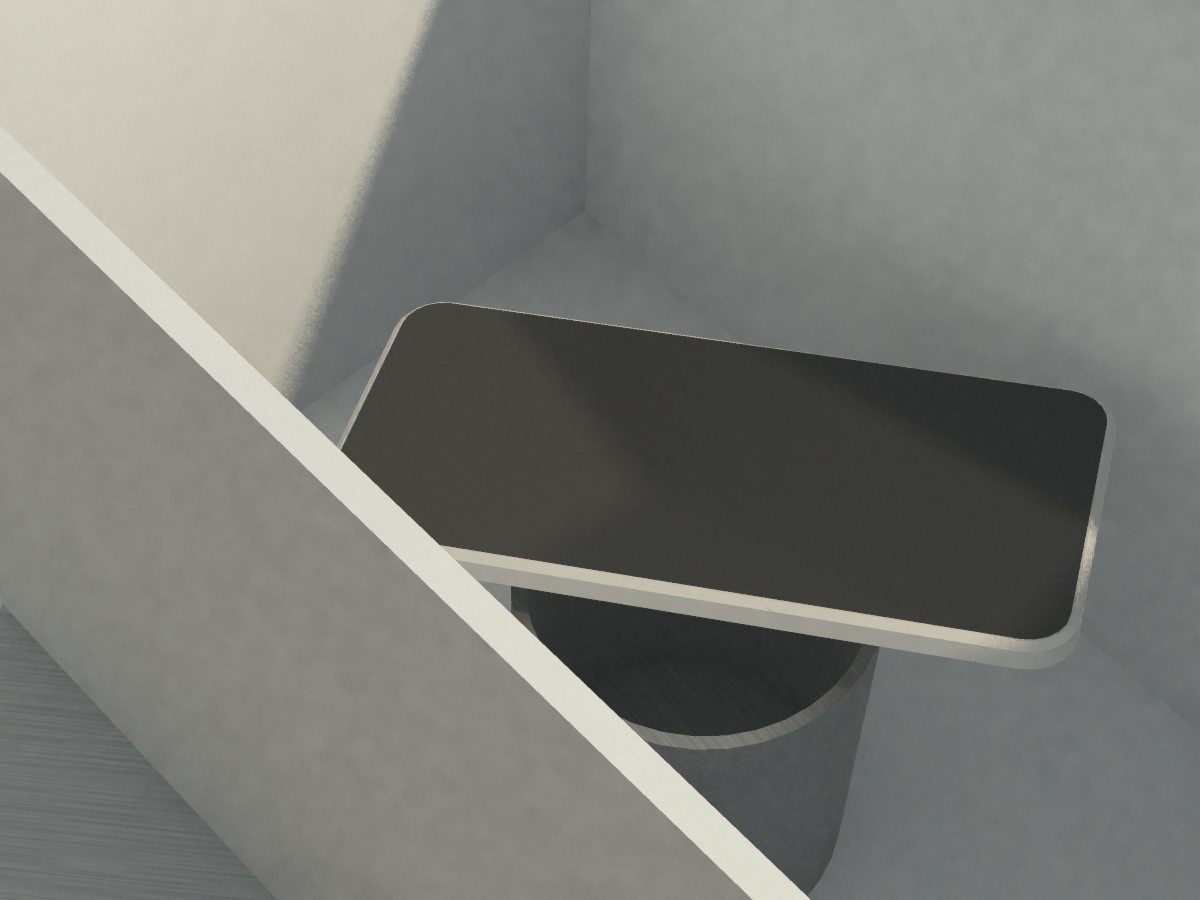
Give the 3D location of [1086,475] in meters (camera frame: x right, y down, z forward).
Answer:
(0.101, 0.005, 0.549)

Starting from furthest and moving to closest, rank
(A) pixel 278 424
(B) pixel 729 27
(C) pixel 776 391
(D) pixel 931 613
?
(B) pixel 729 27 → (C) pixel 776 391 → (D) pixel 931 613 → (A) pixel 278 424

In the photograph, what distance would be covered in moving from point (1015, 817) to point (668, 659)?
92mm

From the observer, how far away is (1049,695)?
656 millimetres

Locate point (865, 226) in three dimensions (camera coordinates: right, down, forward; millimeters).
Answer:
(63, -53, 633)

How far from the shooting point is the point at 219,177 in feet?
1.984

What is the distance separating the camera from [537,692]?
1.333 feet

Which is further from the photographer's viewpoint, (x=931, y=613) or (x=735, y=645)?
(x=735, y=645)

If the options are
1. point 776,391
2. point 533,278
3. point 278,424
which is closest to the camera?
point 278,424

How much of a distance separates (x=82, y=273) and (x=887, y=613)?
171 millimetres

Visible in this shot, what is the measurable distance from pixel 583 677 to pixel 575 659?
0.041ft

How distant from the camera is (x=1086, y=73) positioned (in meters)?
0.537

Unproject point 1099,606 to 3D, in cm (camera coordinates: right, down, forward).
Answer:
(12.3, 3.8, 65.2)

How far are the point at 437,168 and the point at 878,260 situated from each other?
115 millimetres

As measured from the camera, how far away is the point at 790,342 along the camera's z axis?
0.694 m

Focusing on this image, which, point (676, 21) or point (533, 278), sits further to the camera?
point (533, 278)

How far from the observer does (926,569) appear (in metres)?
0.531

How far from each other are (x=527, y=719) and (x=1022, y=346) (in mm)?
233

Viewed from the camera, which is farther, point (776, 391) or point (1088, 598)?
point (1088, 598)

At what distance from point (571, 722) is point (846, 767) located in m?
0.192

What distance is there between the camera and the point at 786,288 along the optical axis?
2.227 feet

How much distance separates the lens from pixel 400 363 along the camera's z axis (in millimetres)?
584

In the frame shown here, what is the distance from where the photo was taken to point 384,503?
0.425 m
